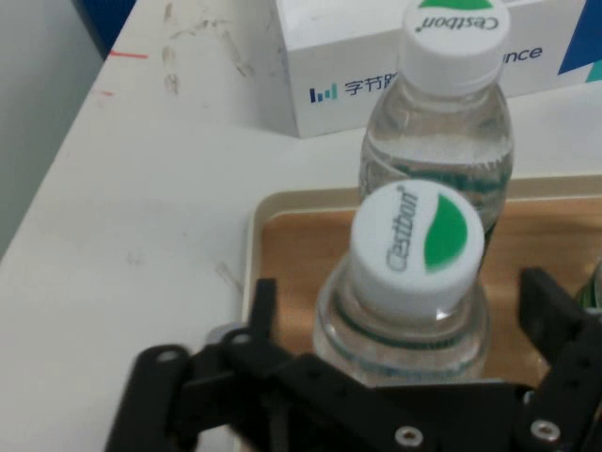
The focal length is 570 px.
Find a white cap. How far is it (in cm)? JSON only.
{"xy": [452, 47], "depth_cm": 17.3}
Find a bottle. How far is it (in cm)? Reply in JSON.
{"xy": [439, 127], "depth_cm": 19.8}
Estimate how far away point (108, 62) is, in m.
0.45
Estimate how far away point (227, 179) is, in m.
0.39
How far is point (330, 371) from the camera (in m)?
0.12
